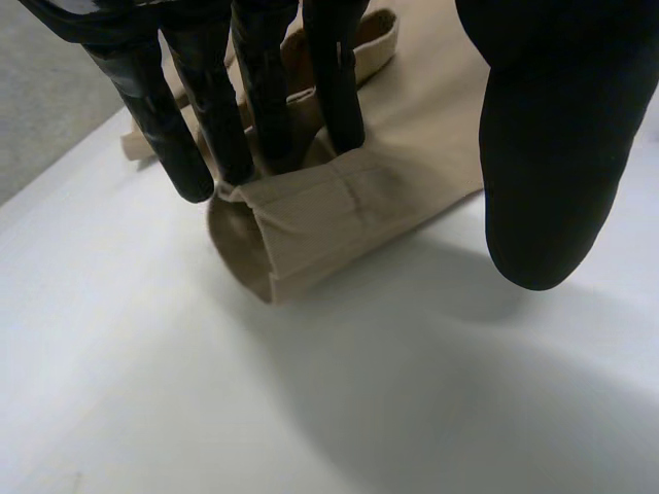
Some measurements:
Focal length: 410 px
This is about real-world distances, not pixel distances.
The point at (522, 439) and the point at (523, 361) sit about 44 mm from each other.
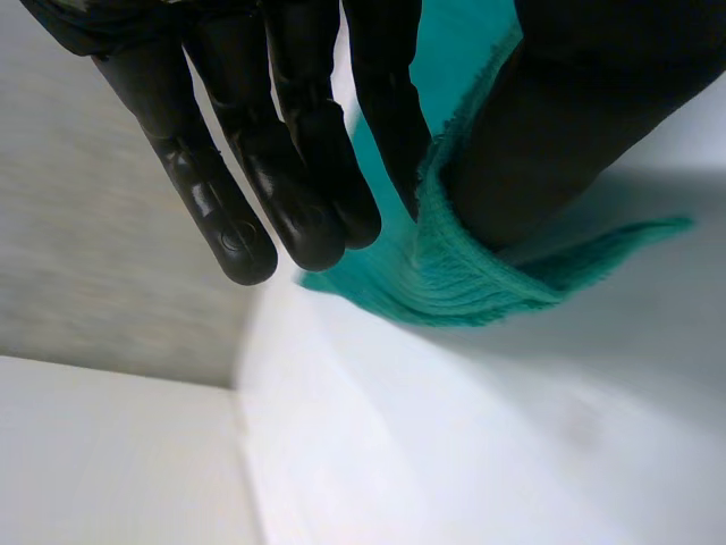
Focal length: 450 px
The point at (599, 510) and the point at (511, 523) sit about 42 mm from each other.
